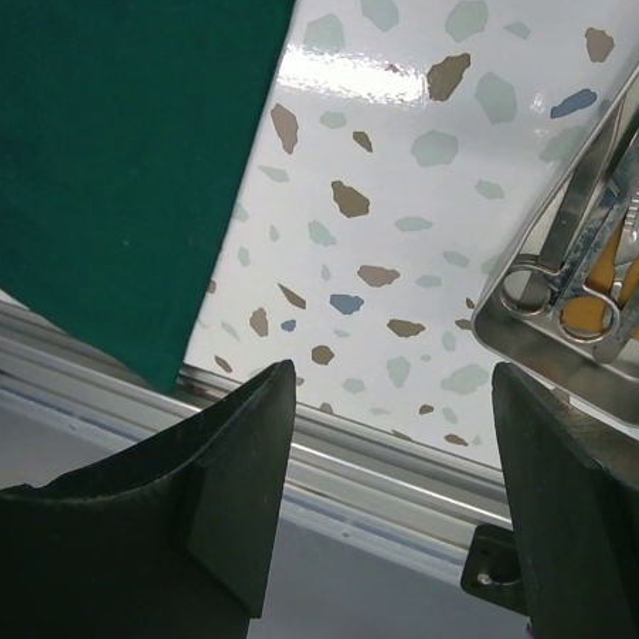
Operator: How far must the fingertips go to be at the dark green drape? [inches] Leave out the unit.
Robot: 8.3
